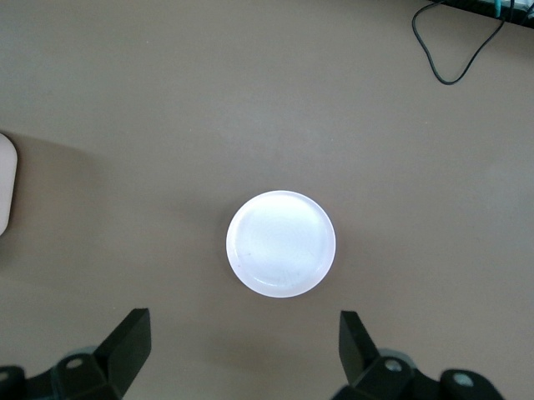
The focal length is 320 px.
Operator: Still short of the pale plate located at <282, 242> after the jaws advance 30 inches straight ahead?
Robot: nope
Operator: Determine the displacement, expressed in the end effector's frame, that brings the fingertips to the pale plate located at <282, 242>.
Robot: right 1.5 inches, down 2.3 inches, forward 15.5 inches
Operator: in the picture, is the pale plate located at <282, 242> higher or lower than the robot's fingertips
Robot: higher
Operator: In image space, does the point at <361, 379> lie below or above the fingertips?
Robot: below
